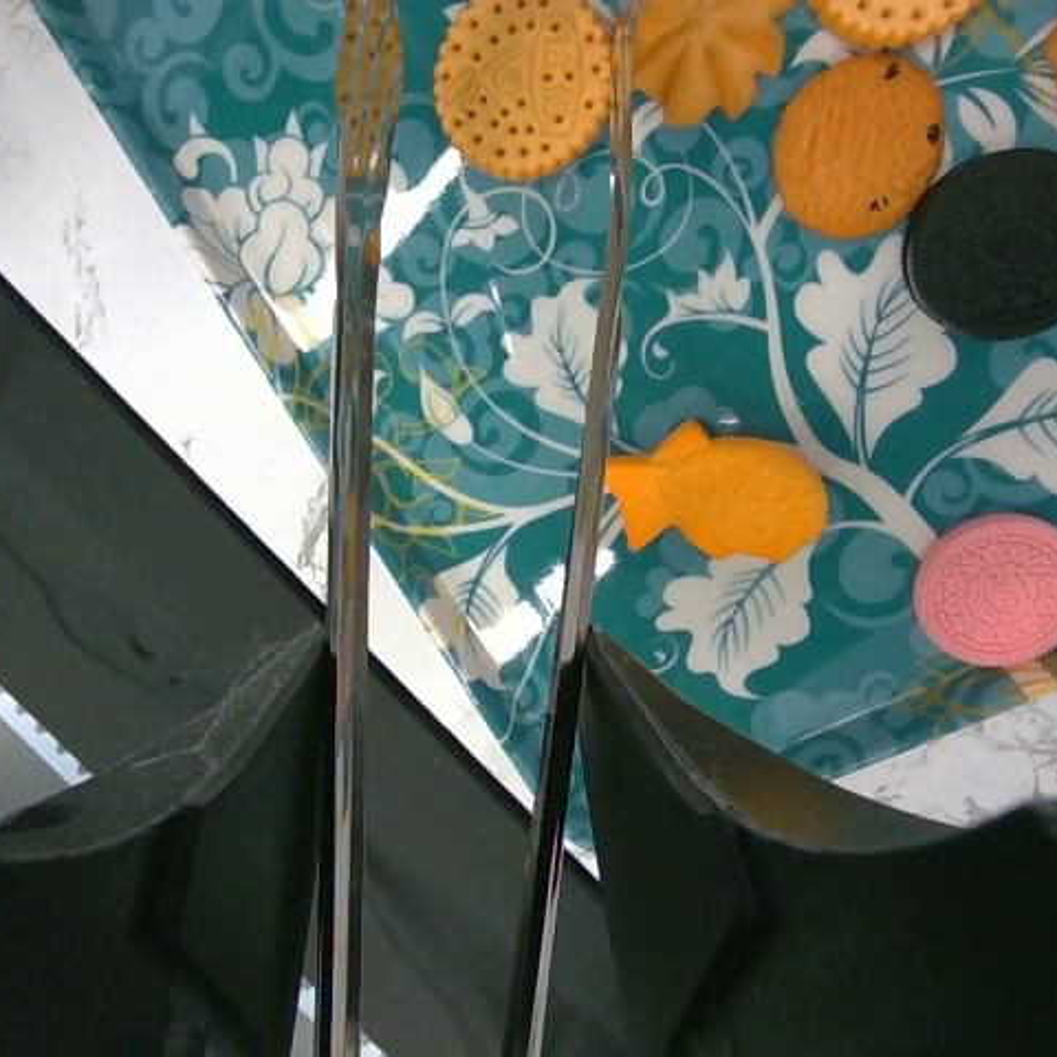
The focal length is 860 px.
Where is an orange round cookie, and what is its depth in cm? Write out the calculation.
Position in the image: (522, 84)
Endpoints: (434, 91), (611, 91)
Size in pixels = 611 − 434 = 177 px
Real size ≈ 4.6 cm
Distance from the camera = focal length × real size ÷ size in pixels = 860 × 4.6 ÷ 177 = 22.4 cm
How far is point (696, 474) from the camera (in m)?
0.235
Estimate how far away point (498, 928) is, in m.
0.310
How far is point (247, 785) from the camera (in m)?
0.086
